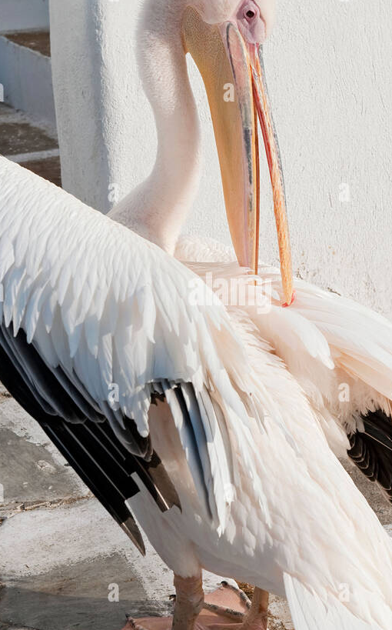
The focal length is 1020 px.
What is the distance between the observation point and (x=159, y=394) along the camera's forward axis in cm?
211

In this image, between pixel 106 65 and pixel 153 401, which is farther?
pixel 106 65

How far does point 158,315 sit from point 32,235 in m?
0.33

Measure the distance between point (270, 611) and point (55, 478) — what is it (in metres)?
0.91

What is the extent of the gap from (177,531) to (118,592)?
628 mm

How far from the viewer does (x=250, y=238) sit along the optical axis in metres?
2.47

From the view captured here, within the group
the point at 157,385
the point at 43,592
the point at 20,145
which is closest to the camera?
the point at 157,385

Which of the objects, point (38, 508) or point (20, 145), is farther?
point (20, 145)

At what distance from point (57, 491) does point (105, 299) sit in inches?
58.4

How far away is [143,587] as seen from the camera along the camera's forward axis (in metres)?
2.98

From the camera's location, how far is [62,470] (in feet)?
11.5

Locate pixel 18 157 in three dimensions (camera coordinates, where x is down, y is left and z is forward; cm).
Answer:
(-93, 105, 605)

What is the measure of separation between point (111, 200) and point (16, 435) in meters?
0.96

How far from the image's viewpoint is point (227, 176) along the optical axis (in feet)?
8.34

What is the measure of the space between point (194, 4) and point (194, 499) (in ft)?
3.95

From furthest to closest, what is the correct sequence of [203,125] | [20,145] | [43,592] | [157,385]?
[20,145] → [203,125] → [43,592] → [157,385]

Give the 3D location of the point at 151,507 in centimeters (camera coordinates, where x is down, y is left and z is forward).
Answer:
(46, 11, 241)

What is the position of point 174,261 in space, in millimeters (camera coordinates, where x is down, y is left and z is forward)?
(-112, 45, 2151)

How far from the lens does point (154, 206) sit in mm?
2644

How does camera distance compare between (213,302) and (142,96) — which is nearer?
(213,302)

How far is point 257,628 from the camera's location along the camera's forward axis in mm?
2695

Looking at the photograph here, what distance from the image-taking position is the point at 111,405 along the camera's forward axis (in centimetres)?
212

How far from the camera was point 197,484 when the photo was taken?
216 cm
